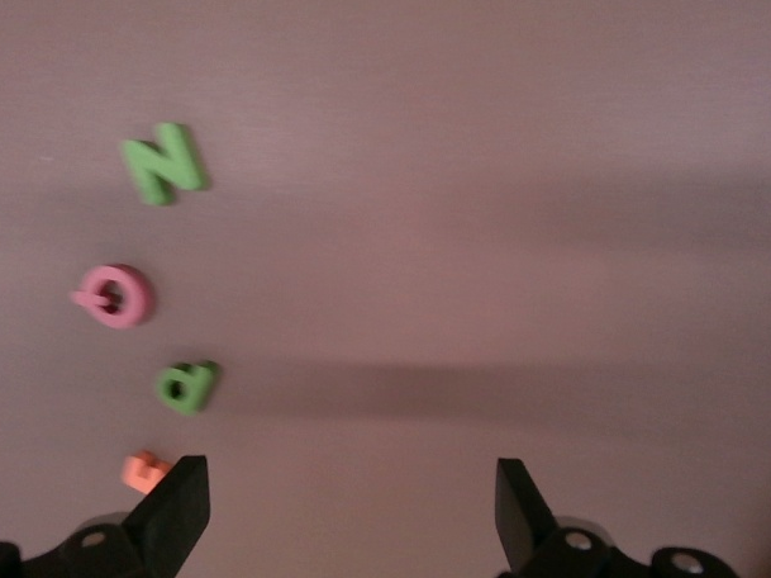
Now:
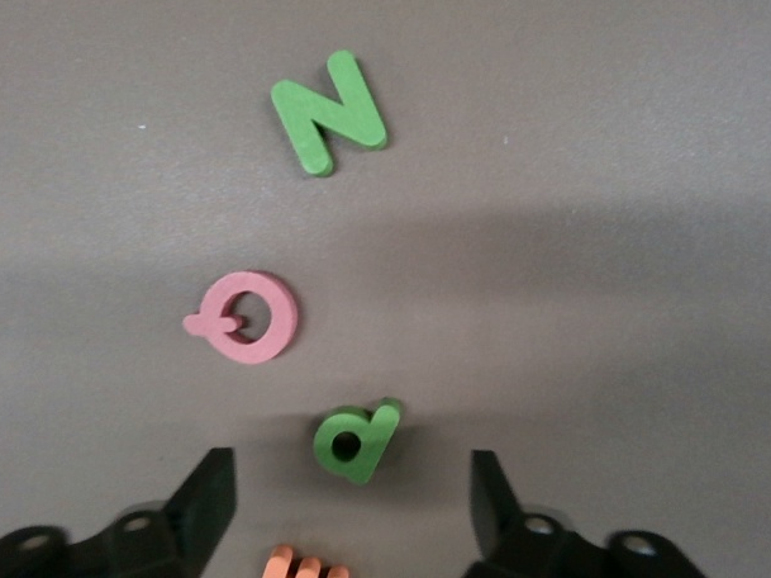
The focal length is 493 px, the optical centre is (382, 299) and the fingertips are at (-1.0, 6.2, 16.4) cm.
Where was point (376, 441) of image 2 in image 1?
[198, 389]
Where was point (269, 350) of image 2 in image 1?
[129, 320]
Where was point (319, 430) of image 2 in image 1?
[159, 377]
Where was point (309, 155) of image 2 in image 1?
[147, 192]
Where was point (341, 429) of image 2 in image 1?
[174, 378]
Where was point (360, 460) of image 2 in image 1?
[187, 400]
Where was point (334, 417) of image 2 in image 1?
[170, 370]
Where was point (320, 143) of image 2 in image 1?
[156, 184]
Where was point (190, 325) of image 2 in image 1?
[72, 297]
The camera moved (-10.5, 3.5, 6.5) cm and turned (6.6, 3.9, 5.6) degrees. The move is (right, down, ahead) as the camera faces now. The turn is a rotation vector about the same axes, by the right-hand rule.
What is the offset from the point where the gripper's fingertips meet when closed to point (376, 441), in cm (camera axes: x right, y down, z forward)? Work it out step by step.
Same point in image 1: (198, 389)
Lens distortion: small
Corrected for the turn = (198, 389) rotated by (-6.6, -3.9, -5.6) degrees = (166, 473)
Parallax in x = 166 - 376 = -210 px
Pixels from centre = 166 - 382 = -216 px
Depth = (focal length × move right - pixels from centre × move ahead) / parallax = (493 × (-10.5) - (-216) × 6.5) / (-210) = (-5176.5 - (-1404)) / (-210) = -3772.5 / (-210) = 18.0 cm
Right of the camera = (x - centre x) × depth / focal length = (376 - 382) × 18.0 / 493 = -0.2 cm
Down from the camera = (y - centre y) × depth / focal length = (441 - 299) × 18.0 / 493 = 5.2 cm
Offset = (right, down, depth) - fingertips = (-0.2, 5.2, 18.0) - (-1.0, 6.2, 16.4) = (0.8, -1.0, 1.6) cm
Between the fingers? no
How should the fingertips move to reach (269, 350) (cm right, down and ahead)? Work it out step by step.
Same point in image 1: (129, 320)
Lens distortion: small
Corrected for the turn = (129, 320) rotated by (-6.6, -3.9, -5.6) degrees = (87, 407)
Parallax in x = 87 - 269 = -182 px
Pixels from centre = 87 - 382 = -295 px
Depth = (focal length × move right - pixels from centre × move ahead) / parallax = (493 × (-10.5) - (-295) × 6.5) / (-182) = (-5176.5 - (-1917.5)) / (-182) = -3259 / (-182) = 17.9 cm
Right of the camera = (x - centre x) × depth / focal length = (269 - 382) × 17.9 / 493 = -4.1 cm
Down from the camera = (y - centre y) × depth / focal length = (350 - 299) × 17.9 / 493 = 1.9 cm
Offset = (right, down, depth) - fingertips = (-4.1, 1.9, 17.9) - (-1.0, 6.2, 16.4) = (-3.1, -4.3, 1.5) cm
Between the fingers? no
